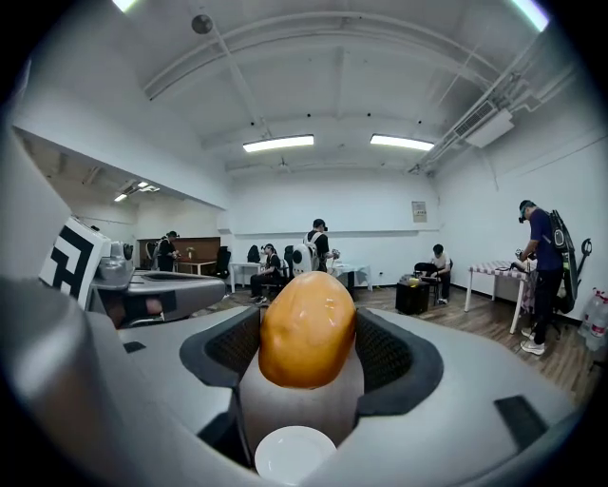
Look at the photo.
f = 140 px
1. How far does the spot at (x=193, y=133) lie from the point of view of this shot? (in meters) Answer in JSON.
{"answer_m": 2.323}
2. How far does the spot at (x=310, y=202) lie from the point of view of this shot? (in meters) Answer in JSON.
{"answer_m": 3.787}
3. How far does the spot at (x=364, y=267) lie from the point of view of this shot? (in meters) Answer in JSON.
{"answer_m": 2.665}
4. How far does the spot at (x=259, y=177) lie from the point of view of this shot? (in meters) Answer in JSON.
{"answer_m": 4.003}
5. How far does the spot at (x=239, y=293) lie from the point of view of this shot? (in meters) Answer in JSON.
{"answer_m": 3.390}
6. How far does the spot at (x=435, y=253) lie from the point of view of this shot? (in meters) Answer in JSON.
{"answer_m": 2.431}
